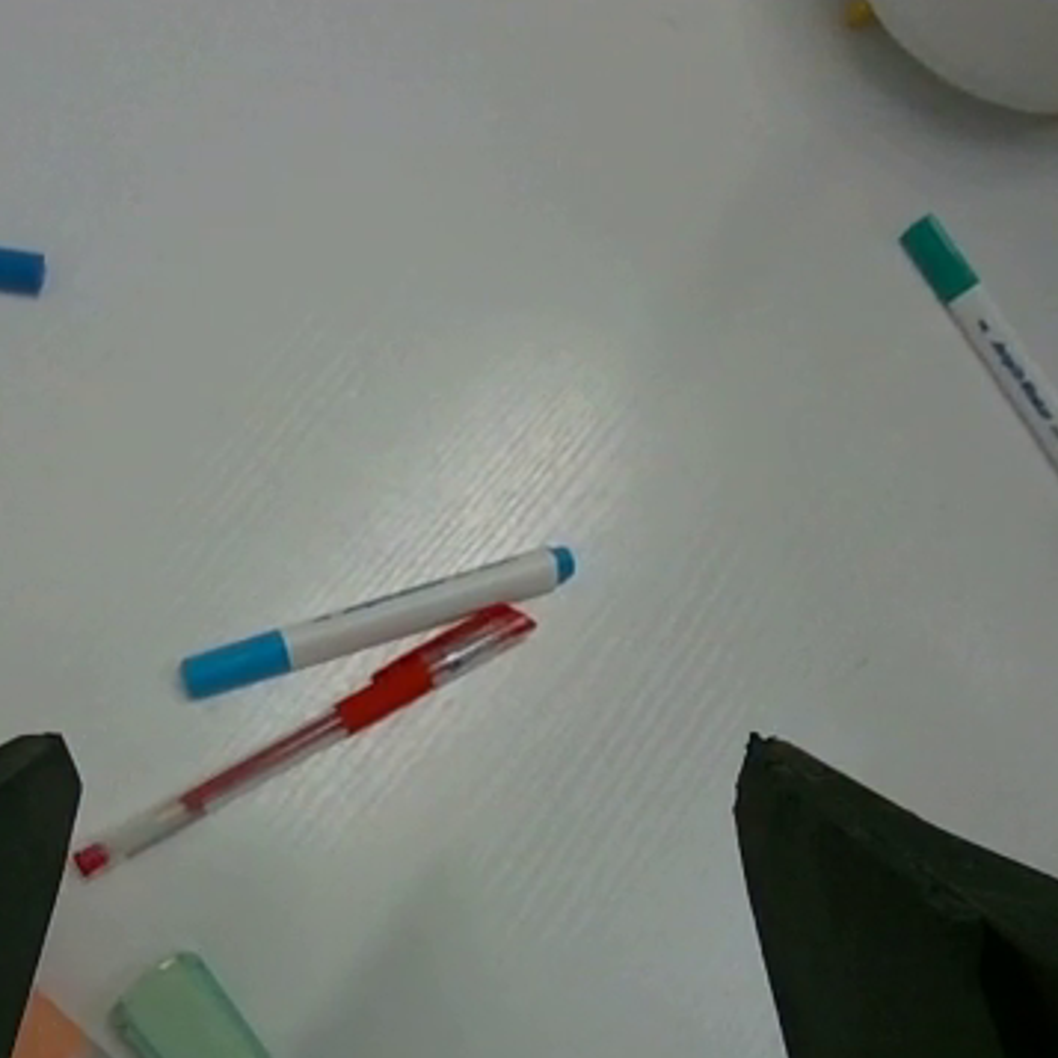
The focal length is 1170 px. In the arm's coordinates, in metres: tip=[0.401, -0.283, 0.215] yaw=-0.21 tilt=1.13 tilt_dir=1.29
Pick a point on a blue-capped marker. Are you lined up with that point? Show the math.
Blue-capped marker: at (425, 606)
Where the gripper would land if it went straight down: (326, 857)
Offset right in the picture ≈ 0.028 m
Offset up in the picture ≈ 0.074 m
Picture right, in the arm's axes = (cos(yaw), sin(yaw)) = (cos(-0.21), sin(-0.21)) = (0.978, -0.208)
Picture up, in the arm's axes = (-sin(yaw), cos(yaw)) = (0.208, 0.978)
Move = offset right · picture right + offset up · picture up = 0.028 · (0.978, -0.208) + 0.074 · (0.208, 0.978) = (0.043, 0.067) m
New position = tip + move = (0.401, -0.283) + (0.043, 0.067) = (0.444, -0.216) m
Length of the move = √(0.043² + 0.067²) = 0.080 m
Lined up (within 0.02 m)? 0.080 ≥ 0.02, so no
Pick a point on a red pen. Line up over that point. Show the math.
Red pen: at (490, 632)
Where the gripper would land if it went straight down: (326, 857)
Offset right in the picture ≈ 0.049 m
Offset up in the picture ≈ 0.067 m
Picture right, in the arm's axes = (cos(yaw), sin(yaw)) = (cos(-0.21), sin(-0.21)) = (0.978, -0.208)
Picture up, in the arm's axes = (-sin(yaw), cos(yaw)) = (0.208, 0.978)
Move = offset right · picture right + offset up · picture up = 0.049 · (0.978, -0.208) + 0.067 · (0.208, 0.978) = (0.062, 0.055) m
New position = tip + move = (0.401, -0.283) + (0.062, 0.055) = (0.463, -0.228) m
Length of the move = √(0.062² + 0.055²) = 0.083 m
Lined up before moving (within 0.02 m)? 0.083 ≥ 0.02, so no
